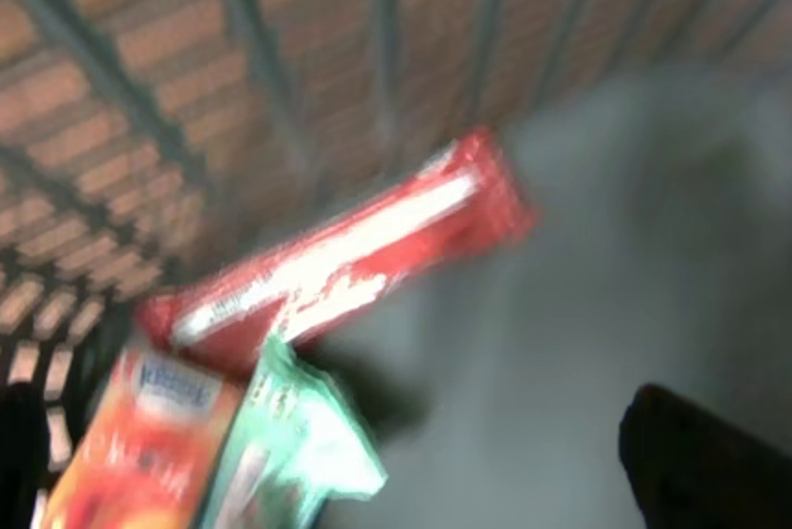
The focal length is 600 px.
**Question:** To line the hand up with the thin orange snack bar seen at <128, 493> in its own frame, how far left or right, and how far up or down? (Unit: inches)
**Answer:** 3.0 inches left / 4.8 inches down

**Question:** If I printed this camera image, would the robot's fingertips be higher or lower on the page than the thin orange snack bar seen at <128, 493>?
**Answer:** higher

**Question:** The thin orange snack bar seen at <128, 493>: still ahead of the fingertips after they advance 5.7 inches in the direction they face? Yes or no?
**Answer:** no

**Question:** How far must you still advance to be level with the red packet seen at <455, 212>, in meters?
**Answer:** 0.179 meters

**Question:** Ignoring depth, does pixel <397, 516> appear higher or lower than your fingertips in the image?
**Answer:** lower

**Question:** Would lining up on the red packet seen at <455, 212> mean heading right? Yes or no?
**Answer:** yes

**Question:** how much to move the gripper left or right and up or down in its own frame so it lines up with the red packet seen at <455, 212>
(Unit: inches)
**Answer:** 2.3 inches right / 2.1 inches down

